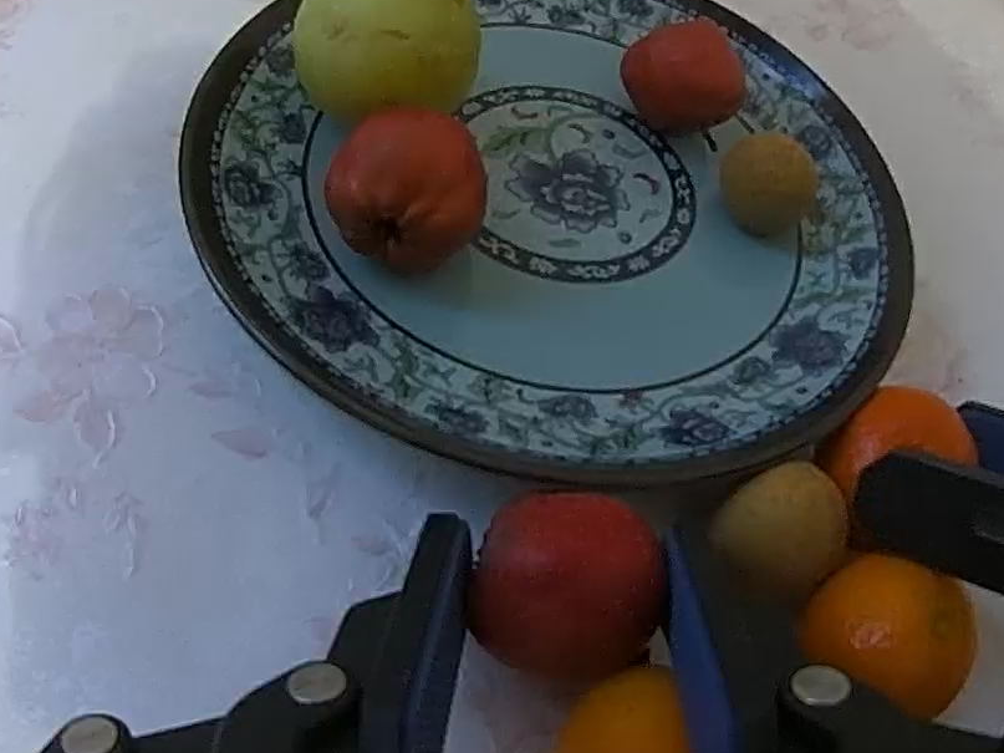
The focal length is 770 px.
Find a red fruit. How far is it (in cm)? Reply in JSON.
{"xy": [569, 580], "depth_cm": 10.6}
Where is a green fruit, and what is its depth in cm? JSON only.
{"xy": [387, 30], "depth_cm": 14.8}
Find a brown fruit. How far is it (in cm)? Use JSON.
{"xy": [778, 529], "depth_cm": 12.7}
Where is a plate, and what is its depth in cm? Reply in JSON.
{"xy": [839, 391], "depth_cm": 15.1}
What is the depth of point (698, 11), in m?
0.222
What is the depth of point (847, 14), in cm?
28.4
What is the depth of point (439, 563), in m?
0.104
